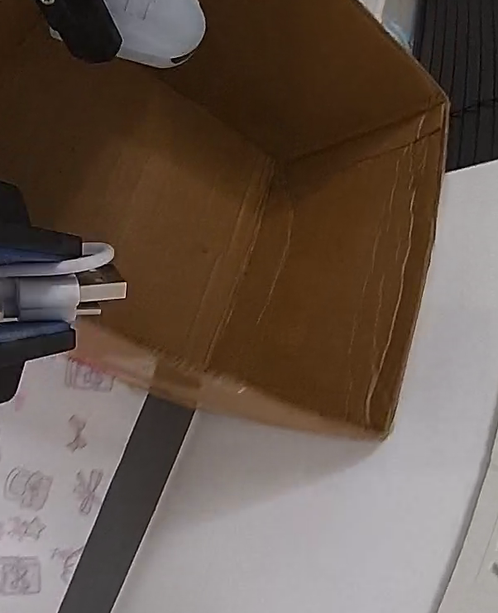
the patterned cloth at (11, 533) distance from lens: 35 centimeters
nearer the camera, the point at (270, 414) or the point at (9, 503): The point at (270, 414)
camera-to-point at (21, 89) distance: 36 centimeters
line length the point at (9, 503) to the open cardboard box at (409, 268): 35 centimeters
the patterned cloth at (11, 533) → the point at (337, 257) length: 35 centimeters
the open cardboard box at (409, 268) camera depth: 34 centimeters
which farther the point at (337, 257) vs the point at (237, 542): The point at (337, 257)
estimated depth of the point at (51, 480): 38 centimeters
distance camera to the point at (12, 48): 35 centimeters
